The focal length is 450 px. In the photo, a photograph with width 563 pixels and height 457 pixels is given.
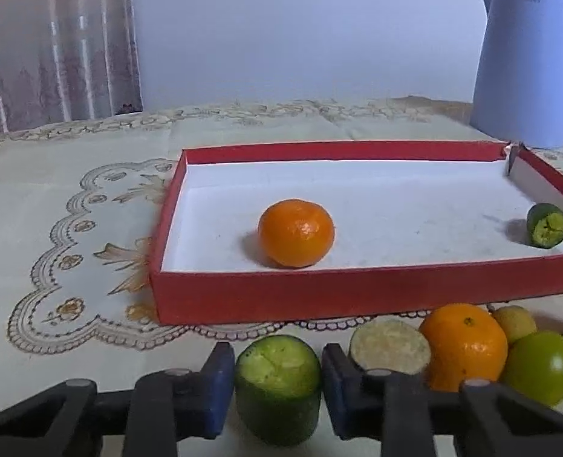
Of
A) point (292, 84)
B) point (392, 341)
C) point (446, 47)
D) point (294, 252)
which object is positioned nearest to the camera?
point (392, 341)

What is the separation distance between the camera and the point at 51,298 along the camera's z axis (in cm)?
24.8

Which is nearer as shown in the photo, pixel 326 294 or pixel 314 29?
pixel 326 294

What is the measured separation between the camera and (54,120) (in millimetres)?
1082

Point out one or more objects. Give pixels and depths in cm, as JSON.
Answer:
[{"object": "mandarin", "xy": [297, 232], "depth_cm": 25.6}, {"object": "cucumber stub", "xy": [548, 225], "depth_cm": 28.8}, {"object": "cucumber chunk", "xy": [279, 389], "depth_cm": 13.8}, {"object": "red tray", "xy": [390, 286], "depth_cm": 22.7}, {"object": "kettle", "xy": [530, 66], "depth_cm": 50.2}]

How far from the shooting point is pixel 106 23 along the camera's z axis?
1185 mm

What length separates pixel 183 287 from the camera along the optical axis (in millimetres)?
217

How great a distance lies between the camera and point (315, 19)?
111.7 cm

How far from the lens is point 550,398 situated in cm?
16.2

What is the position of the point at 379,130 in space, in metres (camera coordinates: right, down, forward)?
(0.123, -0.124, 0.550)

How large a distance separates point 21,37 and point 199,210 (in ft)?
2.782

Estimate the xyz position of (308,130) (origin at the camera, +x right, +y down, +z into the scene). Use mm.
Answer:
(32, -121, 546)

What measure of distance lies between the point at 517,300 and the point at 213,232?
8.23 inches

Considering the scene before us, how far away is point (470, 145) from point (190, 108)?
406mm

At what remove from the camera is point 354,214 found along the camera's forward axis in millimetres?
339

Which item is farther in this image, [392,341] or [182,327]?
[182,327]

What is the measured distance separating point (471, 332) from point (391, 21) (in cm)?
109.3

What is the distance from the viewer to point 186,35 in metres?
1.211
